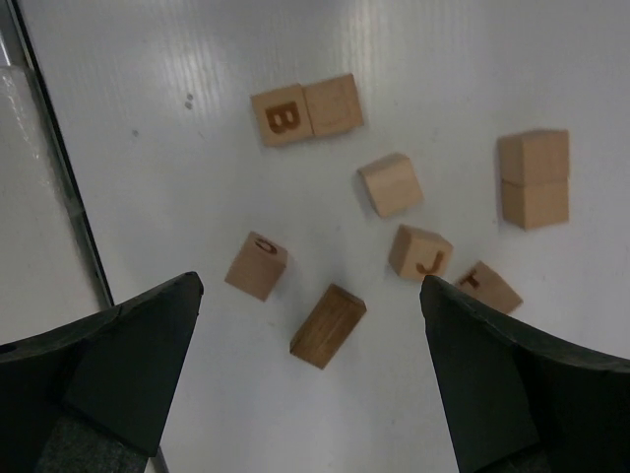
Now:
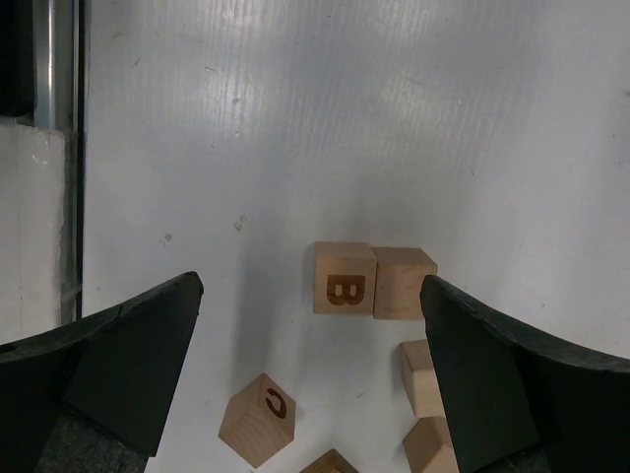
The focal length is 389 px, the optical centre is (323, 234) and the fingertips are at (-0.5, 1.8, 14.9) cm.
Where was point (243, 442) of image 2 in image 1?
[247, 281]
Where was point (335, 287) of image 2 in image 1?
[274, 118]
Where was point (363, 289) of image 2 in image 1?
[297, 112]
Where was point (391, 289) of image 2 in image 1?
[320, 104]
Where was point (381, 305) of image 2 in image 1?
[317, 123]
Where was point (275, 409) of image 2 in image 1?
[266, 249]
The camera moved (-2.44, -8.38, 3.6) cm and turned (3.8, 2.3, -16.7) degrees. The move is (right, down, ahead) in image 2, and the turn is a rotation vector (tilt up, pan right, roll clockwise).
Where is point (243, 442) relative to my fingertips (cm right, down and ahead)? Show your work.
In image 1: (247, 281)
Lens distortion: small
With the camera's turn undone = (247, 281) rotated by (-3.8, -2.3, 16.7) degrees = (216, 281)
Shift in y = 281 - 442 = -161 px
Pixels from centre = 281 - 234 = 47 px
Depth = (focal length * move down - pixels from centre * move ahead) / shift = (389 * (-8.38) - 47 * 3.6) / (-161) = (-3259.82 - 169.2) / (-161) = -3429.02 / (-161) = 21.3 cm
Right of the camera = (x - centre x) * depth / focal length = (243 - 323) * 21.3 / 389 = -4.4 cm
Down from the camera = (y - centre y) * depth / focal length = (442 - 234) * 21.3 / 389 = 11.4 cm
From the fingertips = (right, down, depth) - fingertips = (-4.4, 11.4, 21.3) - (-0.5, 1.8, 14.9) = (-3.9, 9.6, 6.4) cm
If I closed now, would that point be between the fingertips? no
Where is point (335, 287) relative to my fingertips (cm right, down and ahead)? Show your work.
In image 1: (274, 118)
Lens distortion: small
With the camera's turn undone = (274, 118) rotated by (-3.8, -2.3, 16.7) degrees = (291, 134)
Shift in y = 134 - 287 = -153 px
Pixels from centre = 134 - 234 = -100 px
Depth = (focal length * move down - pixels from centre * move ahead) / shift = (389 * (-8.38) - (-100) * 3.6) / (-153) = (-3259.82 - (-360)) / (-153) = -2899.82 / (-153) = 19.0 cm
Right of the camera = (x - centre x) * depth / focal length = (335 - 323) * 19.0 / 389 = 0.6 cm
Down from the camera = (y - centre y) * depth / focal length = (287 - 234) * 19.0 / 389 = 2.6 cm
From the fingertips = (right, down, depth) - fingertips = (0.6, 2.6, 19.0) - (-0.5, 1.8, 14.9) = (1.1, 0.8, 4.1) cm
If I closed now, would that point be between the fingertips? no
